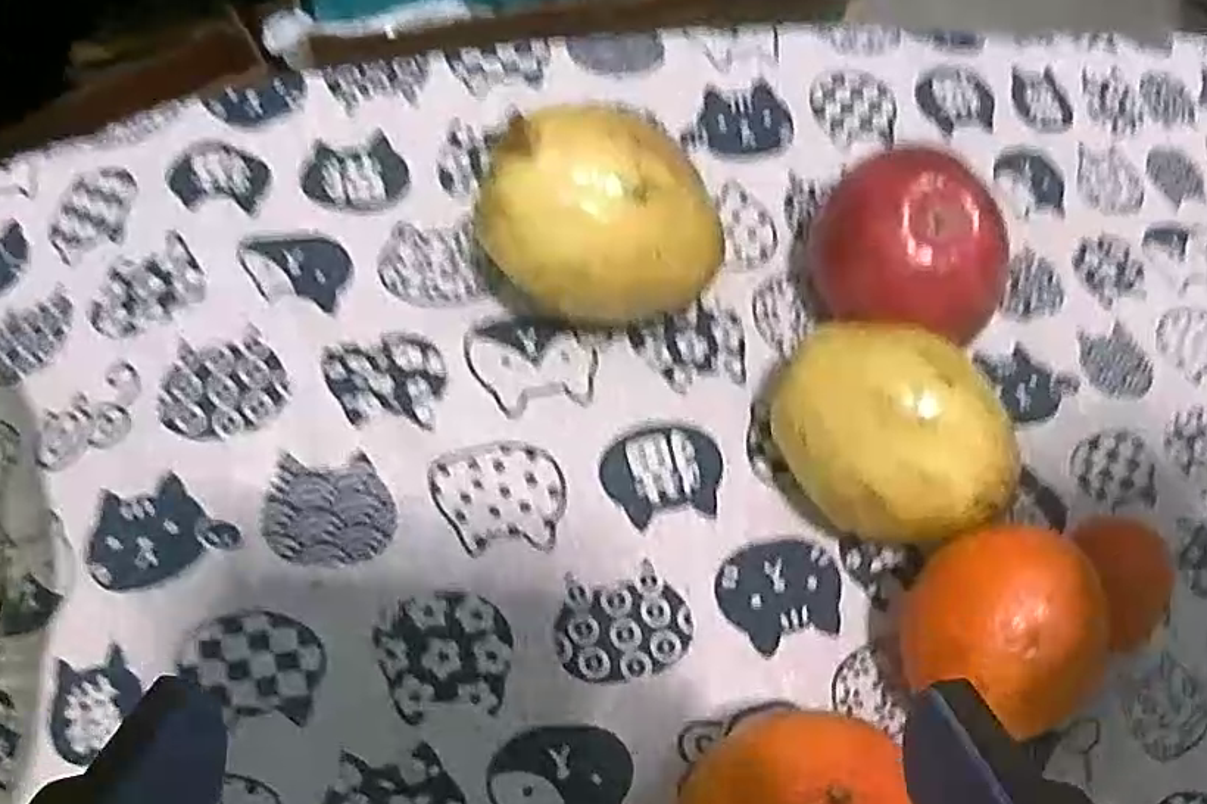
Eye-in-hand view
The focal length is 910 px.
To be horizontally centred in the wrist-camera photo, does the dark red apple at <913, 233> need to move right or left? left
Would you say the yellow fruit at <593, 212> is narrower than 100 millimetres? Yes.
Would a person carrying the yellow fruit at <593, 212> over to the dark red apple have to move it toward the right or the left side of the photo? right
